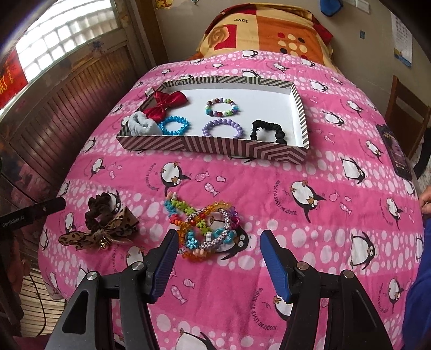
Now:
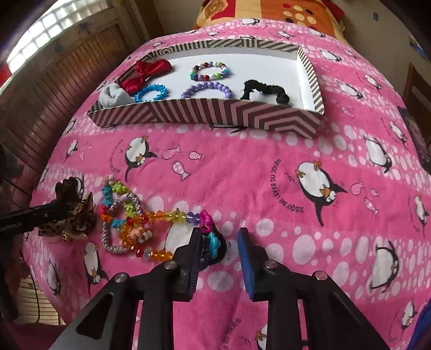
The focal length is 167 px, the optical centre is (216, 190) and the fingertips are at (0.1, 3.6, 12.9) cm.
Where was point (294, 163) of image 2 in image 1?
[289, 182]
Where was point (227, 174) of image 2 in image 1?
[245, 192]
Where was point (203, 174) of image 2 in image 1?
[228, 192]
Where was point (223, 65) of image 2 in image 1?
[232, 102]
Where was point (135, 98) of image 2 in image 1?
[160, 128]
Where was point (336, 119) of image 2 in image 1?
[319, 146]
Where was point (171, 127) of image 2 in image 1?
[198, 156]
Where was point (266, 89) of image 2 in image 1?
[267, 126]
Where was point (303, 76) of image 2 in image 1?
[295, 112]
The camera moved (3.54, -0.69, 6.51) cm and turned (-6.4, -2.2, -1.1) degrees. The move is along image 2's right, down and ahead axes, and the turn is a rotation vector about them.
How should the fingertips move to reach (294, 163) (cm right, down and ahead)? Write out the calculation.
In image 1: (289, 182)
Lens distortion: small
With the camera's turn undone = (289, 182) rotated by (6.4, 2.2, 1.1) degrees = (298, 164)
Shift in x = 298 - 294 = 4 px, too small to triangulate
Depth ~ 13.8 cm
Right of the camera ~ 7.1 cm
Down from the camera ~ -2.5 cm
From the fingertips = (right, down, depth) - fingertips = (7.1, -2.5, 13.8) - (0.1, 3.6, 12.9) = (7.0, -6.1, 0.9) cm
Would the fingertips close on that exact spot? no
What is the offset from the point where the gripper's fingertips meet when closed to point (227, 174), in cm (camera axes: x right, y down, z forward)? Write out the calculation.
In image 1: (245, 192)
Lens distortion: small
With the camera's turn undone = (245, 192) rotated by (6.4, 2.2, 1.1) degrees = (252, 174)
Shift in x = 252 - 227 = 25 px
Pixels from centre = 252 - 216 = 36 px
Depth = (focal length * move right - pixels from centre * move ahead) / shift = (167 * 3.54 - 36 * 6.51) / 25 = (591.18 - 234.36) / 25 = 356.82 / 25 = 14.3 cm
Right of the camera = (x - centre x) * depth / focal length = (227 - 216) * 14.3 / 167 = 0.9 cm
Down from the camera = (y - centre y) * depth / focal length = (174 - 190) * 14.3 / 167 = -1.4 cm
From the fingertips = (right, down, depth) - fingertips = (0.9, -1.4, 14.3) - (0.1, 3.6, 12.9) = (0.8, -5.0, 1.4) cm
Would the fingertips close on that exact spot? no
